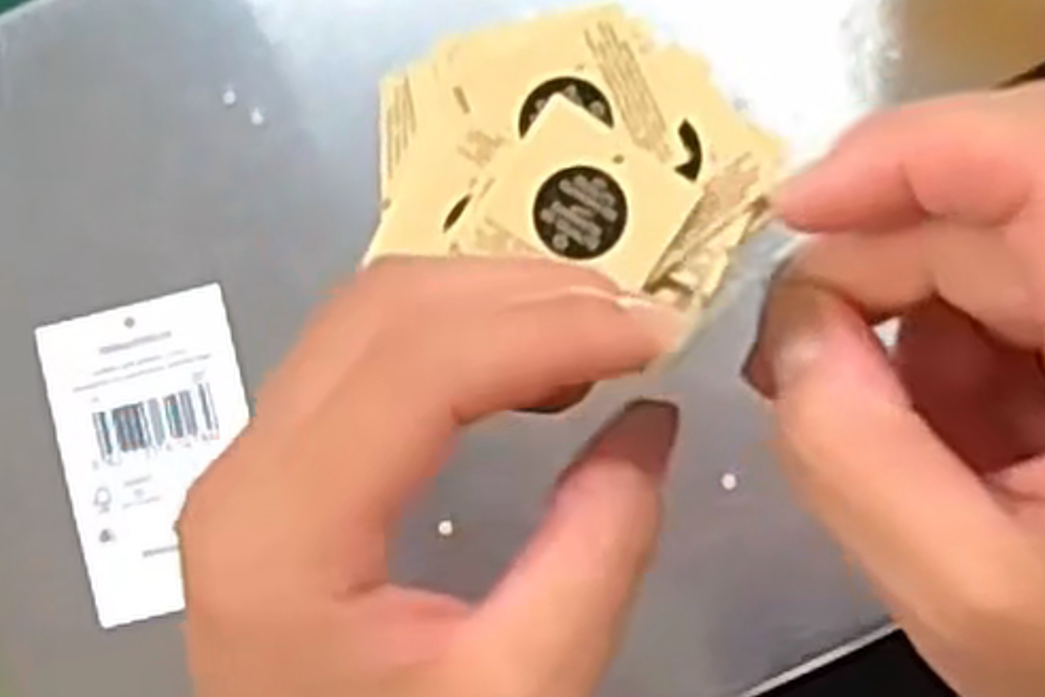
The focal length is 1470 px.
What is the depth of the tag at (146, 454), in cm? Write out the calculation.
Opposite edges: (110, 309), (181, 612)
Actual size: about 7.9 cm
Size in pixels = sqrt((181 - 110)^2 + (612 - 309)^2) = 311 px
Distance = focal length * actual size / size in pixels = 1470 * 7.9 / 311 = 37.3 cm
